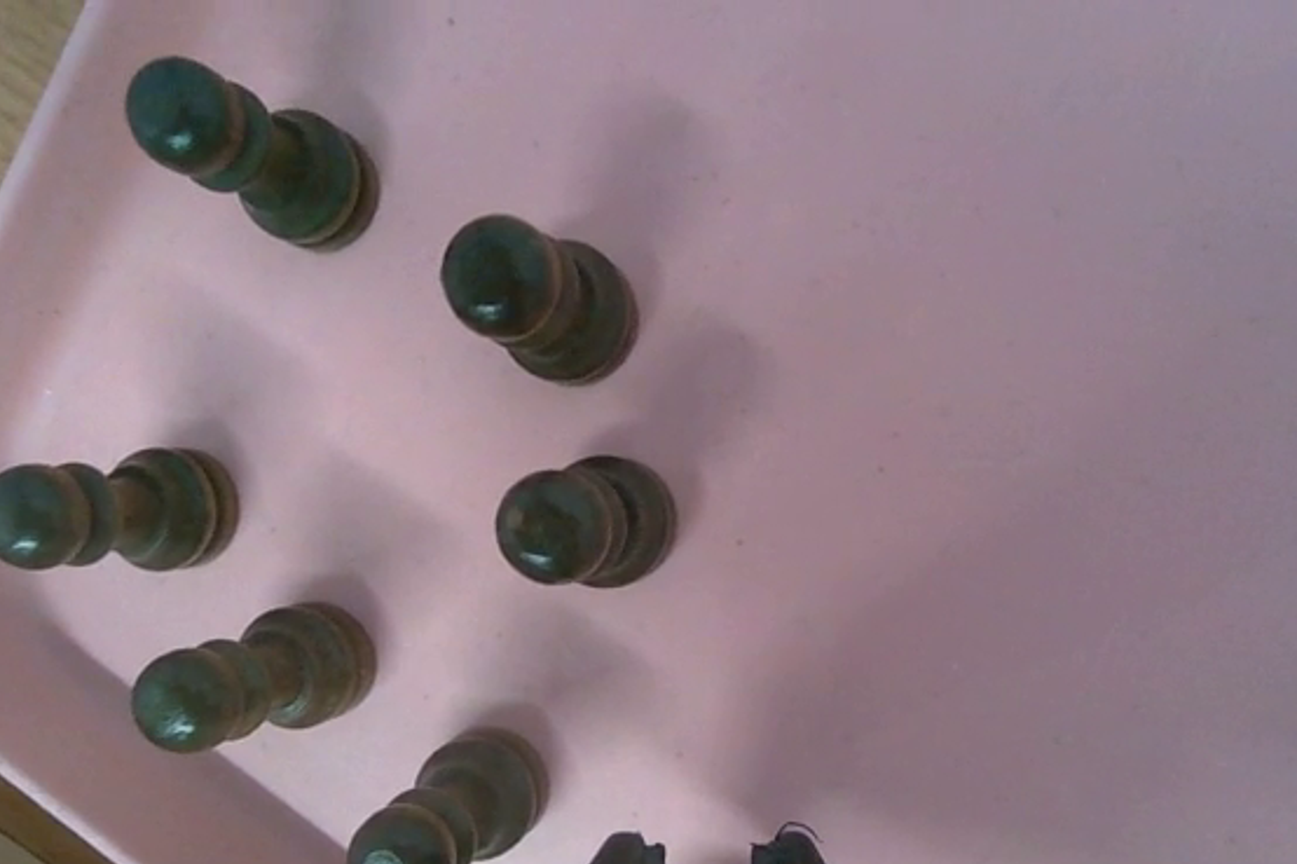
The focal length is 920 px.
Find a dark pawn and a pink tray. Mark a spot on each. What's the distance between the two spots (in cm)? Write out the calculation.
Dark pawn: pixel (298, 174), depth: about 10.1 cm
Pink tray: pixel (1033, 385), depth: about 10.1 cm
Gap in the image plane: about 8.5 cm
Depth gap = 10.1 - 10.1 = 0.0 cm
Total distance = sqrt(gap in the image plane^2 + depth gap^2) = sqrt(8.5^2 + 0.0^2) = 8.5 cm
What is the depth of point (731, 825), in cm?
11.1
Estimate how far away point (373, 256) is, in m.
0.113
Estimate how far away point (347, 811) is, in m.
0.120
